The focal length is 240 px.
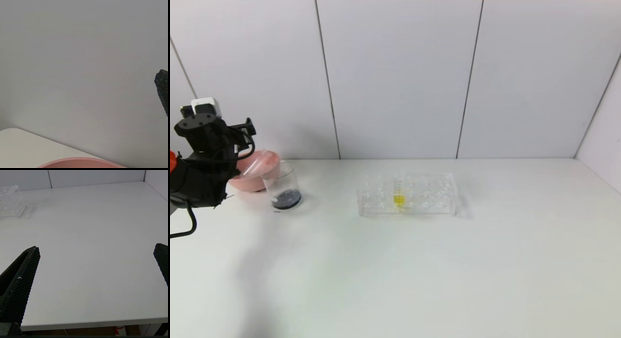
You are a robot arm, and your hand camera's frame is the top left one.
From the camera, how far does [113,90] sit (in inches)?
10.35

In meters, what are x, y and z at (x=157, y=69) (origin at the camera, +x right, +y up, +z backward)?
(0.067, 0.013, -0.234)

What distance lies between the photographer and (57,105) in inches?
11.89

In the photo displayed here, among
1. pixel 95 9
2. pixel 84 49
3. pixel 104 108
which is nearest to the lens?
pixel 95 9

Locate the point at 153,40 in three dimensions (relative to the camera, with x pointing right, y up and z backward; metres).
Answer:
(0.060, 0.038, -0.220)

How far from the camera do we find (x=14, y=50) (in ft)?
0.896

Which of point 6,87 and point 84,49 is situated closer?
point 84,49

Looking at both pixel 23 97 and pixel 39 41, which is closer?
pixel 39 41

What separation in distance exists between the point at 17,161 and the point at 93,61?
0.173 meters

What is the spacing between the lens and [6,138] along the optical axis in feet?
1.118

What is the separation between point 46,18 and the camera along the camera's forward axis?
23.8 centimetres

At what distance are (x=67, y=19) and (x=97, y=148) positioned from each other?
6.93 inches

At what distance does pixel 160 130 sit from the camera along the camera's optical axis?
10.77 inches

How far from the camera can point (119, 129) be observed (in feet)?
0.957

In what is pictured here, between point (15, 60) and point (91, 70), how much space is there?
94 mm

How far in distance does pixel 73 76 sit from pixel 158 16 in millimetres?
107

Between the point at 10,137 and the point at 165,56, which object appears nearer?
the point at 165,56

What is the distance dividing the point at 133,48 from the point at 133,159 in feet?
0.497

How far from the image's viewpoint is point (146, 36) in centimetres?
22.0

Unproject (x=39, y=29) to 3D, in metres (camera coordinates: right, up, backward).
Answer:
(-0.047, 0.058, -0.247)

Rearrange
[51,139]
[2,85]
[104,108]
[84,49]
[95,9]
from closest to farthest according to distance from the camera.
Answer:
[95,9] → [84,49] → [104,108] → [2,85] → [51,139]

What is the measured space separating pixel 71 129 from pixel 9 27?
0.153m

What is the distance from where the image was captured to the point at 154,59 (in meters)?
0.230
